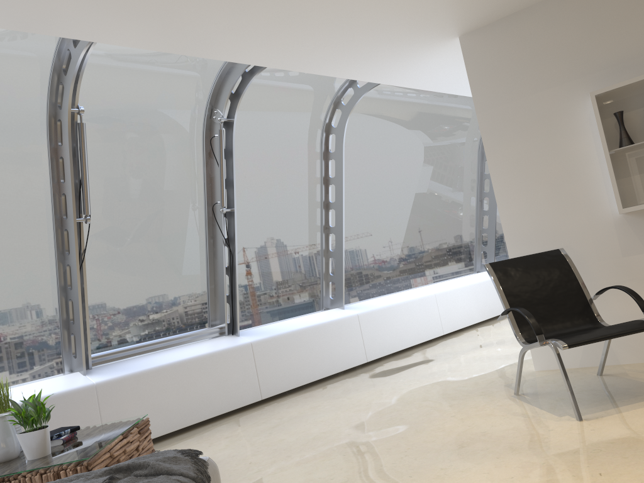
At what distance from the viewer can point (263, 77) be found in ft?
18.3

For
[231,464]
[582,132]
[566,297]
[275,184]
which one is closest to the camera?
[231,464]

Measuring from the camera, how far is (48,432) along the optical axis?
3082 mm

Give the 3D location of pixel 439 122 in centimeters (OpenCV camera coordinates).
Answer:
(169, -171, 804)

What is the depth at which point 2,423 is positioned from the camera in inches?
124

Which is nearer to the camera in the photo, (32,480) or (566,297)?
(32,480)

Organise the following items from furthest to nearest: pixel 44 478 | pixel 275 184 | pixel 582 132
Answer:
1. pixel 275 184
2. pixel 582 132
3. pixel 44 478

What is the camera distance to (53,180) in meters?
4.60

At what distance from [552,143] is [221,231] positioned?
123 inches

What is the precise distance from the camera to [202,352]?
521cm

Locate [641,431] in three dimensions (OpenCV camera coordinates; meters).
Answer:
(1.61, 0.96, 2.81)

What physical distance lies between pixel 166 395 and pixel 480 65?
3.92 m

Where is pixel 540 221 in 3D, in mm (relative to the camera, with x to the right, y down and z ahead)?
(1769, -165, 4515)

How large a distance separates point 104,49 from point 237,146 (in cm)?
173

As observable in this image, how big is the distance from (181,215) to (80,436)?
2.50 meters

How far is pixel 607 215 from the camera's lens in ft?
13.9

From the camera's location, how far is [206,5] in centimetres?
351

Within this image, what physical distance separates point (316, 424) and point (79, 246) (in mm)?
2433

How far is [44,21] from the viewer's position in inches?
131

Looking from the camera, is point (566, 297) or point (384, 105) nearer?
point (566, 297)

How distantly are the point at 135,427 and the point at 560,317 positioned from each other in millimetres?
2923

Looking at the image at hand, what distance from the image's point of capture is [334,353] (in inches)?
245

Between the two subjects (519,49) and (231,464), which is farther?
(519,49)
